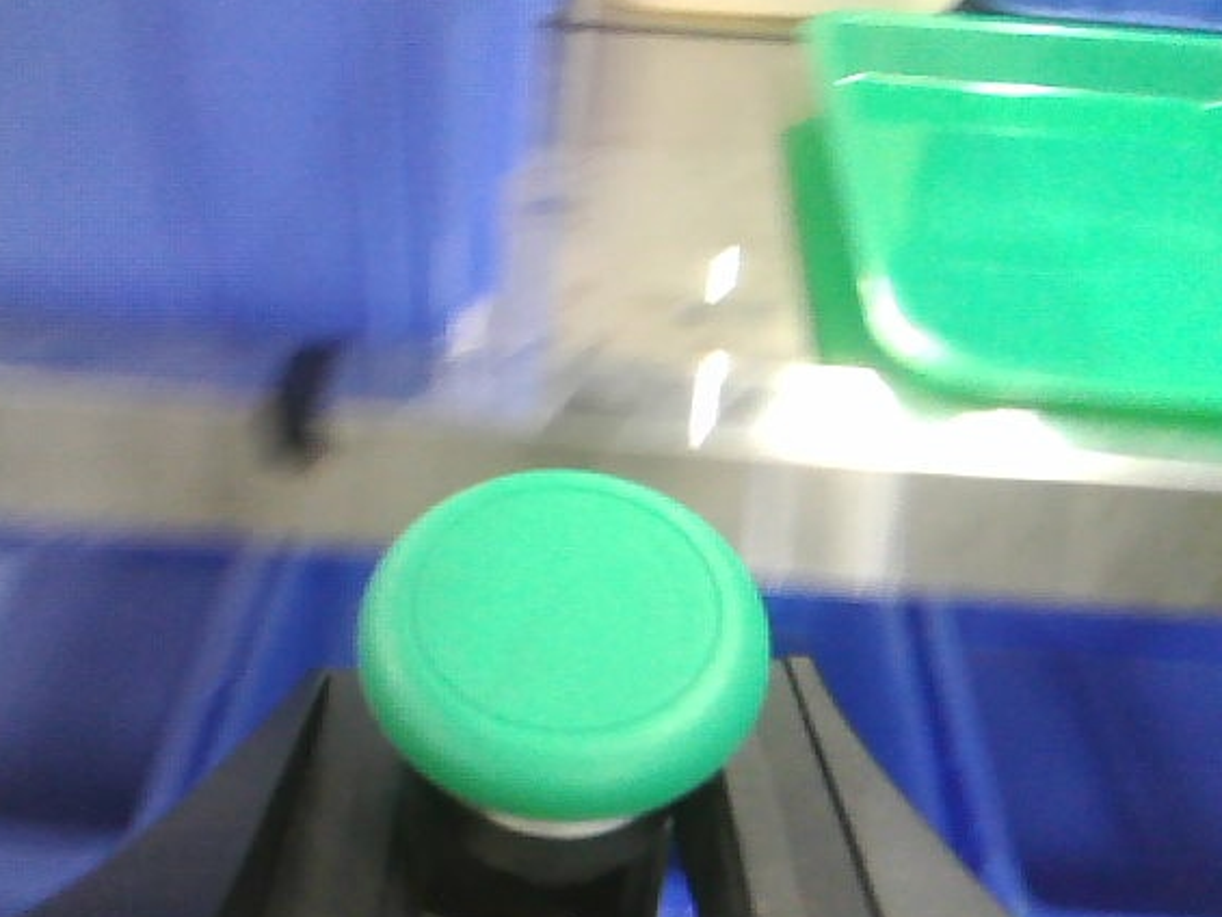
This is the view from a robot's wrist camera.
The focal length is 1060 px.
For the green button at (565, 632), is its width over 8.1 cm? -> no
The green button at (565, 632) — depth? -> 8.9 cm
